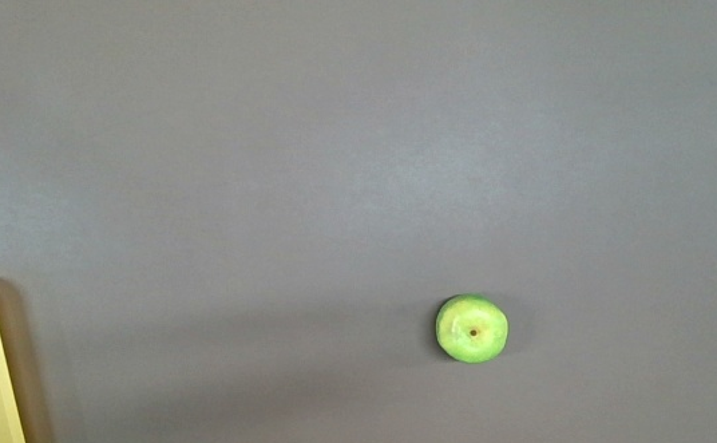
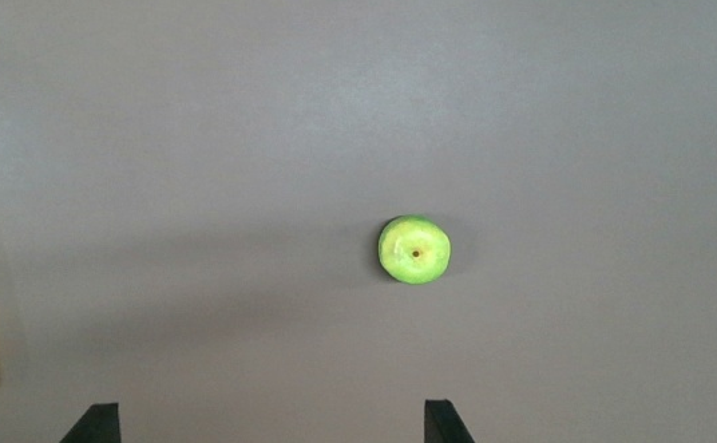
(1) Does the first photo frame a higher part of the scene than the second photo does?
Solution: yes
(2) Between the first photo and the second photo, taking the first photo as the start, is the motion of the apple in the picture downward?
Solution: no
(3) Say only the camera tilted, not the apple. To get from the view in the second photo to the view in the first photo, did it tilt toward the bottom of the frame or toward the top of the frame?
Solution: toward the top of the frame
